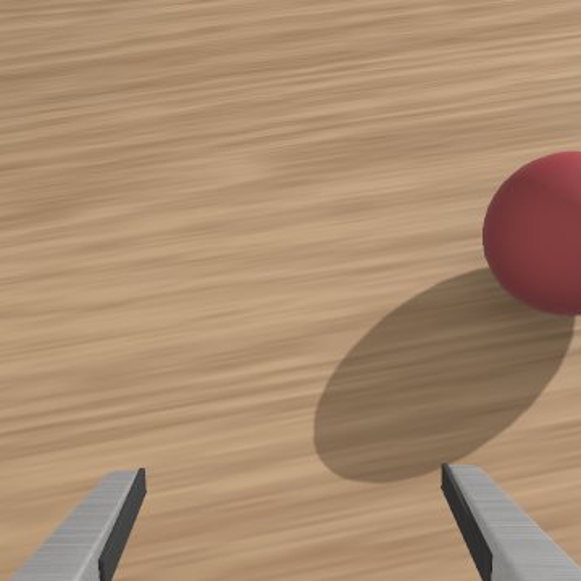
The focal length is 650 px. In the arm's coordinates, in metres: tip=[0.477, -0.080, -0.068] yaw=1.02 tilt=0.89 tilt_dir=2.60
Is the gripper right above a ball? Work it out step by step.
Ball: pixel (572, 233)
Where the gripper would land if lowered straight down: (294, 522)
Error right in the picture ~ 0.061 m
Error up in the picture ~ 0.050 m
Picture right, in the arm's axes = (cos(yaw), sin(yaw)) = (cos(1.02), sin(1.02)) = (0.523, 0.852)
Picture up, in the arm's axes = (-sin(yaw), cos(yaw)) = (-0.852, 0.523)
Move = error right * picture right + error up * picture up = 0.061 * (0.523, 0.852) + 0.050 * (-0.852, 0.523) = (-0.011, 0.078) m
New position = tip + move = (0.477, -0.080) + (-0.011, 0.078) = (0.466, -0.002) m
Distance to move = sqrt((-0.011)**2 + 0.078**2) = 0.079 m
Lined up (within 0.02 m)? 0.079 >= 0.02, so no
